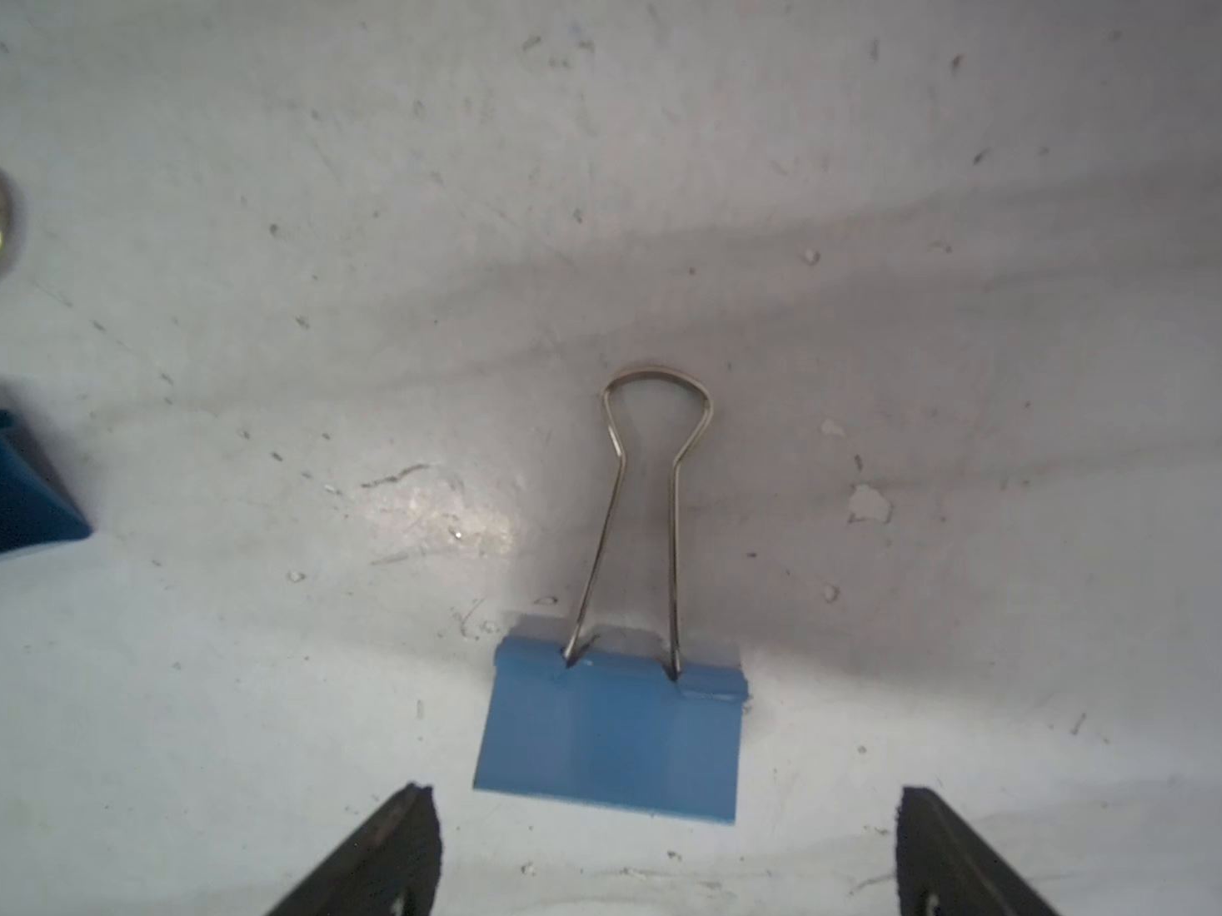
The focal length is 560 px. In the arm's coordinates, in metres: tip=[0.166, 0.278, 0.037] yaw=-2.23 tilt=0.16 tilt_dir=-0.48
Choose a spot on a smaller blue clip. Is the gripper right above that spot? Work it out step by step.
Smaller blue clip: pixel (611, 735)
Where the gripper would land: (674, 759)
Offset right in the image ≈ -0.012 m
Offset up in the image ≈ 0.003 m
Image right, in the arm's axes = (cos(yaw), sin(yaw)) = (cos(-2.23), sin(-2.23)) = (-0.612, -0.790)
Image up, in the arm's axes = (-sin(yaw), cos(yaw)) = (0.790, -0.612)
Move = offset right * image right + offset up * image up = -0.012 * (-0.612, -0.790) + 0.003 * (0.790, -0.612) = (0.010, 0.008) m
Target = tip + move = (0.166, 0.278) + (0.010, 0.008) = (0.176, 0.286) m
Distance to move = sqrt(0.010^2 + 0.008^2) = 0.013 m
Lined up (within 0.02 m)? 0.013 < 0.02, so yes
